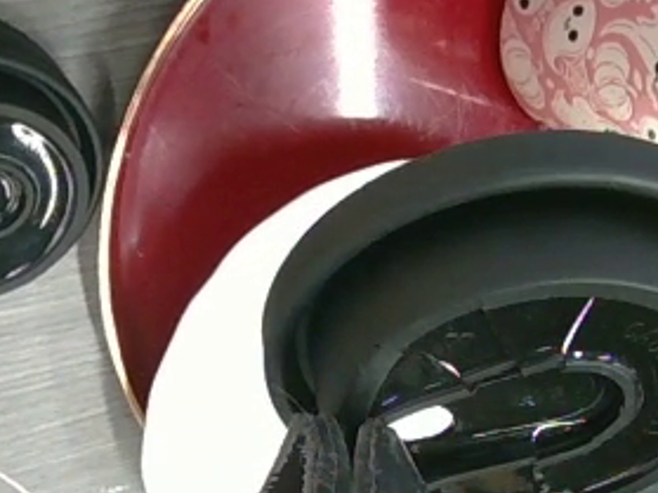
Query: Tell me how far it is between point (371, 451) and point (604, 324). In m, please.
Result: My estimate is 0.045 metres.
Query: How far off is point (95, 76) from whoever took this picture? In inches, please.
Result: The camera is 12.9 inches from point (95, 76).
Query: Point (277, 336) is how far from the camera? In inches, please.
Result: Estimated at 5.9 inches.
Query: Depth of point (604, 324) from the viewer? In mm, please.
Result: About 142 millimetres.
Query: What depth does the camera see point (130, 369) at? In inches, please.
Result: I'd say 13.5 inches.
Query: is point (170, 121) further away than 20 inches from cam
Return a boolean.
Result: false
